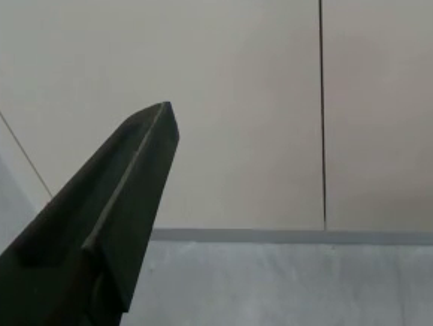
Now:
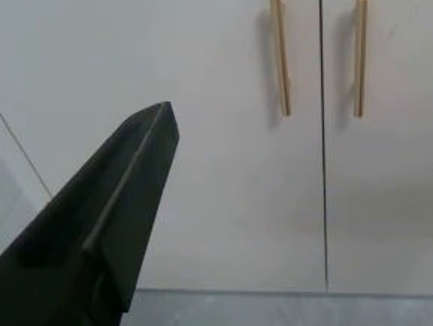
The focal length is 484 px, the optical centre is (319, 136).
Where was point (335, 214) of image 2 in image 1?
[335, 117]
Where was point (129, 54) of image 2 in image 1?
out of view
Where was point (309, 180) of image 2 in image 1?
[303, 65]
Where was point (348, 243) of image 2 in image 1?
[351, 160]
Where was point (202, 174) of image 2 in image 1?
[170, 57]
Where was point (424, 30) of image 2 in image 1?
out of view
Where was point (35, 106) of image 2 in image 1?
out of view
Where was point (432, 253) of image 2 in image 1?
out of view
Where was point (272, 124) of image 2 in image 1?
out of view
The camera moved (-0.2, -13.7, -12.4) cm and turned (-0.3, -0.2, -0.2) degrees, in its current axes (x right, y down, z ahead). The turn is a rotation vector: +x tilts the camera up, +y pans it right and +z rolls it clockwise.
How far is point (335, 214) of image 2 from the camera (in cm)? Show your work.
Match in image 1: (335, 117)
Lens distortion: small
Without the rotation = (335, 117) rotated by (0.3, 0.2, 0.2) degrees = (337, 115)
Parallax in y = 115 - 214 = -99 px
Pixels from centre = 115 - 136 = -21 px
Depth = (focal length * move down - pixels from centre * move ahead) / parallax = (484 * (-13.7) - (-21) * (-12.4)) / (-99) = (-6630.8 - 260.4) / (-99) = -6891.2 / (-99) = 69.6 cm
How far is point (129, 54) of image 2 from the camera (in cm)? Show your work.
Match in image 1: out of view, so can't triangulate
Depth by eye: about 50.7 cm
